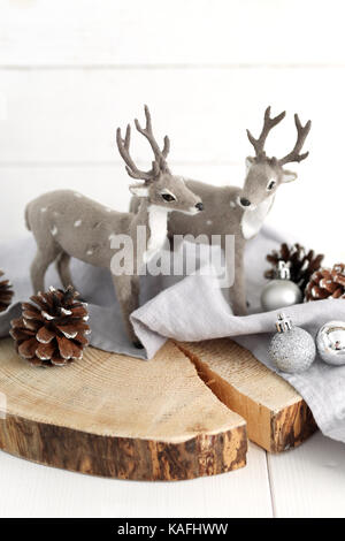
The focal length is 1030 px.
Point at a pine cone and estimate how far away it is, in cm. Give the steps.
Position in the image: (52, 328)
Opposite edges: (25, 358), (78, 294)
Span in the image = √((78 − 25)² + (358 − 294)²) = 83 px
Physical span ≈ 5.3 cm
Distance from the camera = focal length × physical span ÷ span in the image = 1030 × 5.3 ÷ 83 = 65.8 cm
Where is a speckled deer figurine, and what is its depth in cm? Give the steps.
Position in the image: (101, 223)
Opposite edges: (32, 283), (179, 177)
Span in the image = √((179 − 32)² + (283 − 177)²) = 181 px
Physical span ≈ 12.2 cm
Distance from the camera = focal length × physical span ÷ span in the image = 1030 × 12.2 ÷ 181 = 69.4 cm
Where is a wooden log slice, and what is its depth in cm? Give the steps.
Position in the image: (253, 394)
Opposite edges: (178, 343), (304, 440)
Span in the image = √((304 − 178)² + (440 − 343)²) = 159 px
Physical span ≈ 9.8 cm
Distance from the camera = focal length × physical span ÷ span in the image = 1030 × 9.8 ÷ 159 = 63.5 cm
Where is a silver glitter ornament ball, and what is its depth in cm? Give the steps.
Position in the image: (291, 348)
Opposite edges: (278, 314), (300, 371)
Span in the image = √((300 − 278)² + (371 − 314)²) = 61 px
Physical span ≈ 3.8 cm
Distance from the camera = focal length × physical span ÷ span in the image = 1030 × 3.8 ÷ 61 = 64.2 cm
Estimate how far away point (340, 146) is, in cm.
91.4
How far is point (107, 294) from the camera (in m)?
0.75
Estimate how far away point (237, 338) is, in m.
0.69
